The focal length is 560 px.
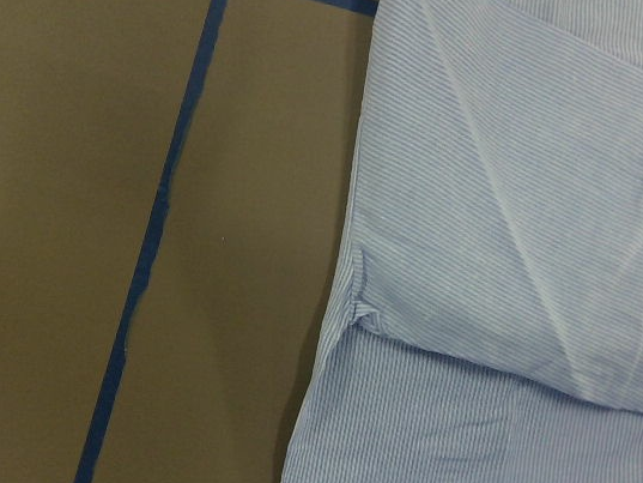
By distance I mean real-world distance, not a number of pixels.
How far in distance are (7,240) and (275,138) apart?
169 mm

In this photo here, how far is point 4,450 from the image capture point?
12.30 inches

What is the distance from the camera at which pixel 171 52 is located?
33.0 cm

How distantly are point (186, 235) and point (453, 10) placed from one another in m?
0.201

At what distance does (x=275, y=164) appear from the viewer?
32.9cm

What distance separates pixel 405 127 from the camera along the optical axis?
0.319 meters

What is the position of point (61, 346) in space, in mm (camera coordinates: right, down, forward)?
(-151, 61, 319)

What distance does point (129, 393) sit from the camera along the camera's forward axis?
320 mm

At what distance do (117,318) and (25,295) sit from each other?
0.182 feet

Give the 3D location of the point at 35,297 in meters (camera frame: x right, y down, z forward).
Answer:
(-0.167, 0.033, 0.320)

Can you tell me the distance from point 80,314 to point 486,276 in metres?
0.236

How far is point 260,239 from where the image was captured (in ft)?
1.071

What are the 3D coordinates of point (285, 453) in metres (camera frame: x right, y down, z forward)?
(-0.021, 0.124, 0.323)

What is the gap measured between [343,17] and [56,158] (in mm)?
188

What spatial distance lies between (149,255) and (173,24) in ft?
0.450

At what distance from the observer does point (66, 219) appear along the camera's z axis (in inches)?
12.74

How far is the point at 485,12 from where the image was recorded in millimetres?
334

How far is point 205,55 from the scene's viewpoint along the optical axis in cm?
32.9
